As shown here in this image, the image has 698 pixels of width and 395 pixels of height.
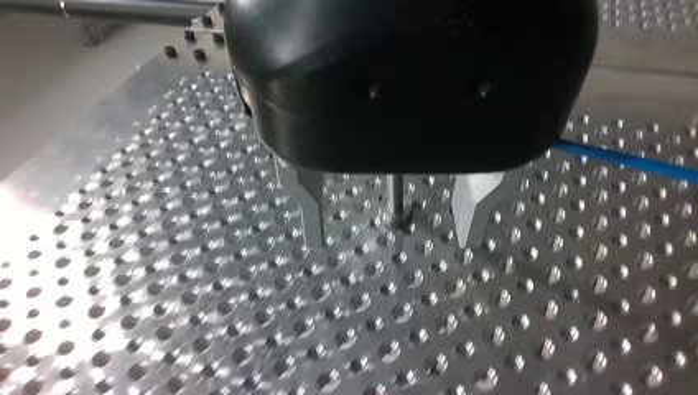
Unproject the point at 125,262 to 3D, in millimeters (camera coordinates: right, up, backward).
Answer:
(-120, -26, -264)

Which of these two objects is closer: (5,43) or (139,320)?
(139,320)

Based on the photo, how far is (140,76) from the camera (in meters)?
0.406

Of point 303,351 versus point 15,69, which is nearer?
point 303,351

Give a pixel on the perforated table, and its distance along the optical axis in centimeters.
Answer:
(204, 315), 23.6 centimeters

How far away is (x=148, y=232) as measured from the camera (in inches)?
10.98

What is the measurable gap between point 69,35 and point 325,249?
2417mm

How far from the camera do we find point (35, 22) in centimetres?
232.7

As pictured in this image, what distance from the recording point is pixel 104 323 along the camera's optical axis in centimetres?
23.7

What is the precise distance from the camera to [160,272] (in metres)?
0.257

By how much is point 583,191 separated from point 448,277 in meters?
0.095

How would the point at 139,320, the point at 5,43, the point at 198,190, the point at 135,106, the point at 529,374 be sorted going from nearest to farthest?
1. the point at 529,374
2. the point at 139,320
3. the point at 198,190
4. the point at 135,106
5. the point at 5,43

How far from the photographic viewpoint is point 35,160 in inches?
13.22

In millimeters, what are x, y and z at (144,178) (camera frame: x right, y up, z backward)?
(-131, 22, -312)

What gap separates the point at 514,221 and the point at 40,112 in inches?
76.51

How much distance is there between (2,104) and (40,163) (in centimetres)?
187.7

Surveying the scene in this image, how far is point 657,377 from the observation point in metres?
0.197

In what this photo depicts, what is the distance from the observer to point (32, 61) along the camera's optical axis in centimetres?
204.1
